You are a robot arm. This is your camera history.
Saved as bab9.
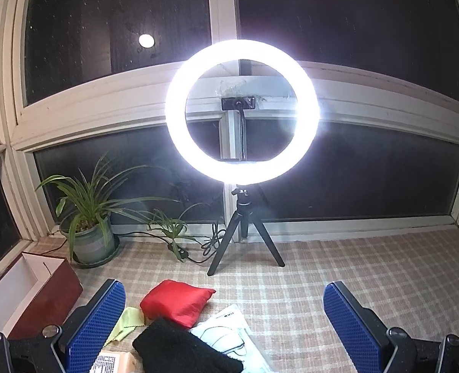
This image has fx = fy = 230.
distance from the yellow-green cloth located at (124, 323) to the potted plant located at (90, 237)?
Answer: 238 millimetres
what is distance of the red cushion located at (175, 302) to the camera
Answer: 374 millimetres
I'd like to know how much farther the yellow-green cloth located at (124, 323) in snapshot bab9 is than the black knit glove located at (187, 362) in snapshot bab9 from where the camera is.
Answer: 79 millimetres
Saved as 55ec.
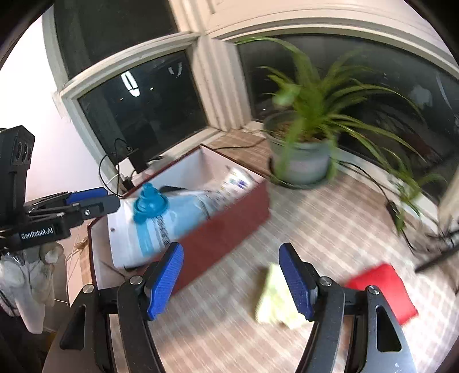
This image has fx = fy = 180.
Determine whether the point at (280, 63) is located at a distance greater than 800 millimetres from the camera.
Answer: no
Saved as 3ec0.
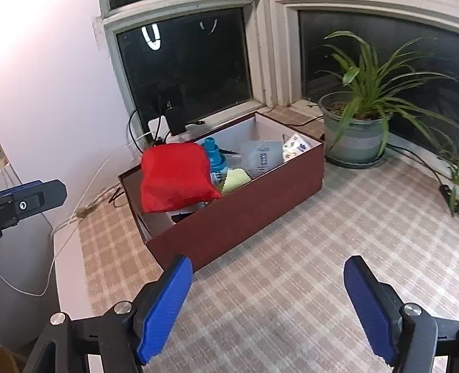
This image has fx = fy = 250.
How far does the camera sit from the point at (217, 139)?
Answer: 483 millimetres
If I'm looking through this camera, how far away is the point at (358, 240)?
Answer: 336 millimetres
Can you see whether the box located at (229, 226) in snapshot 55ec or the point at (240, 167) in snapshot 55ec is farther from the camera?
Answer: the point at (240, 167) in snapshot 55ec
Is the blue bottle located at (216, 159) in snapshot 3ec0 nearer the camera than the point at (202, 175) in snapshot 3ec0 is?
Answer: no
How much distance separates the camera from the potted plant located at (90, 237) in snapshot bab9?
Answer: 491 millimetres
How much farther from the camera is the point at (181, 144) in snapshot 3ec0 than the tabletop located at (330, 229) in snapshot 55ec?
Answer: 95 millimetres
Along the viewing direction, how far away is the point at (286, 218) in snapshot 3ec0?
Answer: 402 millimetres
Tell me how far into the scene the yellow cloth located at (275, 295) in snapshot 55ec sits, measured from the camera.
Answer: 213 millimetres
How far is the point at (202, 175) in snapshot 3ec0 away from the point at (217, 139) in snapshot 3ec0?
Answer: 178 millimetres
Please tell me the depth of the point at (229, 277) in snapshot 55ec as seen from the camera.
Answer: 261 millimetres
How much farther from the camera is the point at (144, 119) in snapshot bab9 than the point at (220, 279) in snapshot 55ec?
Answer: 241 millimetres
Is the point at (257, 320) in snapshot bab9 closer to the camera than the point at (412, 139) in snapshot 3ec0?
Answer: yes
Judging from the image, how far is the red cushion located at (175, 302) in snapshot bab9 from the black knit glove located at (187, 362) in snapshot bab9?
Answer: 116 millimetres
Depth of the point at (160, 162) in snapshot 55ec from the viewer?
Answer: 483 millimetres
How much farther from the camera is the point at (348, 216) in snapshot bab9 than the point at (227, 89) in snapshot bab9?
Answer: 181 millimetres
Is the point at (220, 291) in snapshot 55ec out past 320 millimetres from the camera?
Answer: no
